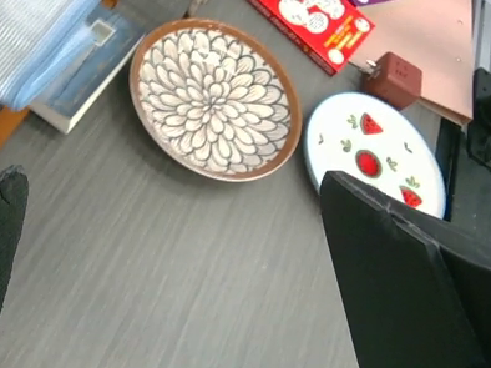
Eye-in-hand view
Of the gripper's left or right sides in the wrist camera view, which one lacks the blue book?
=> right
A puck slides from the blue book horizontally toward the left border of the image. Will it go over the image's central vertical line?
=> no
